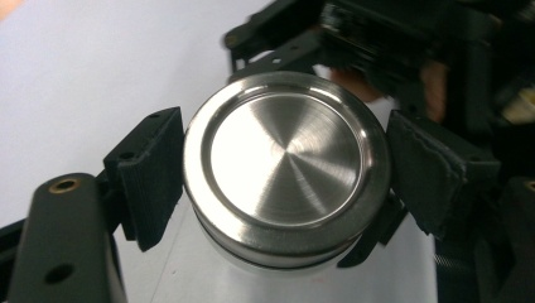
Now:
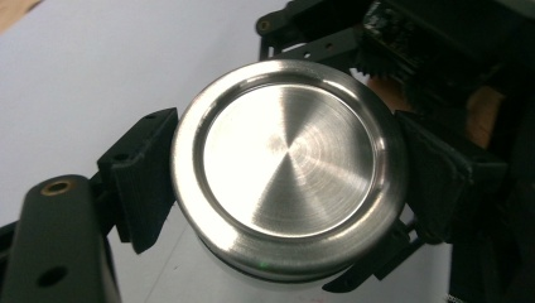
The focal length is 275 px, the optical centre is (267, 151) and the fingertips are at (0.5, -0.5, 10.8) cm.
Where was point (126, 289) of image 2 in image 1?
[130, 294]
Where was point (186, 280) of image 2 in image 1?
[186, 283]
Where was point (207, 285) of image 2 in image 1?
[209, 284]
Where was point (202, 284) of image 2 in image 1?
[204, 284]
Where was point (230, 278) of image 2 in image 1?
[235, 272]
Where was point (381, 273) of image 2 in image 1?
[384, 239]
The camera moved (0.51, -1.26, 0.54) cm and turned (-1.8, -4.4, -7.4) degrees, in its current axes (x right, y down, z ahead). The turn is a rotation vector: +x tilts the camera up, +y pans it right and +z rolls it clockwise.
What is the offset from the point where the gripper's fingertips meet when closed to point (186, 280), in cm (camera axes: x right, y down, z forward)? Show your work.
Same point in image 1: (186, 283)
Lens distortion: small
Corrected for the turn = (186, 283) rotated by (1.8, 4.4, 7.4) degrees = (194, 260)
Parallax in y = 260 - 280 = -20 px
Pixels from centre = 260 - 151 = 109 px
Depth = (focal length × move down - pixels from centre × move ahead) / parallax = (275 × (-1.26) - 109 × 0.54) / (-20) = (-346.5 - 58.86) / (-20) = -405.36 / (-20) = 20.3 cm
Right of the camera = (x - centre x) × depth / focal length = (186 - 267) × 20.3 / 275 = -6.0 cm
Down from the camera = (y - centre y) × depth / focal length = (280 - 151) × 20.3 / 275 = 9.5 cm
Offset = (right, down, depth) - fingertips = (-6.0, 9.5, 20.3) - (0.5, -0.5, 10.8) = (-6.5, 10.0, 9.5) cm
Between the fingers? no
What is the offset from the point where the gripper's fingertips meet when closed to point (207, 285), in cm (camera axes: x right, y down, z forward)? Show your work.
Same point in image 1: (209, 284)
Lens distortion: small
Corrected for the turn = (209, 284) rotated by (1.8, 4.4, 7.4) degrees = (216, 265)
Parallax in y = 265 - 285 = -20 px
Pixels from centre = 265 - 151 = 114 px
Depth = (focal length × move down - pixels from centre × move ahead) / parallax = (275 × (-1.26) - 114 × 0.54) / (-20) = (-346.5 - 61.56) / (-20) = -408.06 / (-20) = 20.4 cm
Right of the camera = (x - centre x) × depth / focal length = (207 - 267) × 20.4 / 275 = -4.5 cm
Down from the camera = (y - centre y) × depth / focal length = (285 - 151) × 20.4 / 275 = 9.9 cm
Offset = (right, down, depth) - fingertips = (-4.5, 9.9, 20.4) - (0.5, -0.5, 10.8) = (-5.0, 10.4, 9.6) cm
Between the fingers? no
